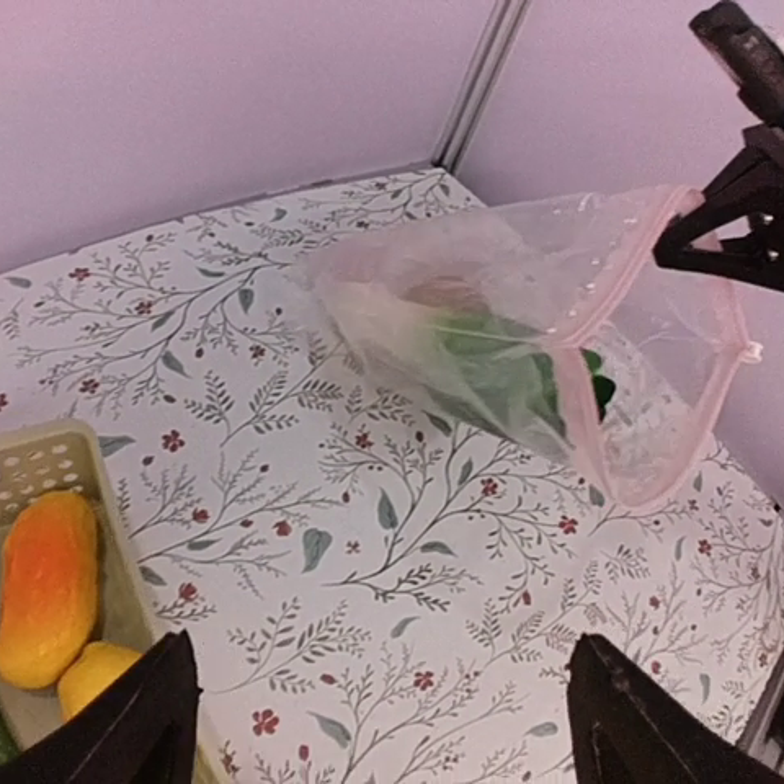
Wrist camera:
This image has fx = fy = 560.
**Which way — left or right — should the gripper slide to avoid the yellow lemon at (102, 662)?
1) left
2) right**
2)

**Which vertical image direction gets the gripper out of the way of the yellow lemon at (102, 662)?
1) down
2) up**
2)

